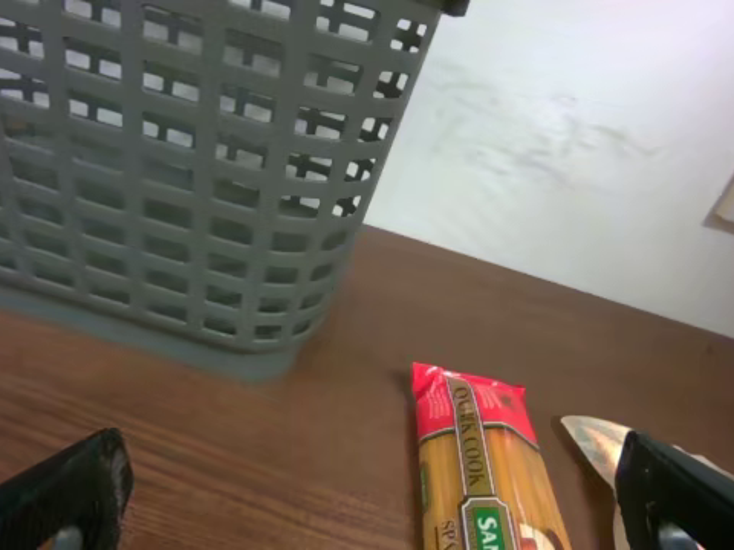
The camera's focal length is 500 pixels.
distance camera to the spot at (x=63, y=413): 29 cm
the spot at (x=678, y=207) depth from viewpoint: 57 cm
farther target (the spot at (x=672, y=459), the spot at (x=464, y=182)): the spot at (x=464, y=182)
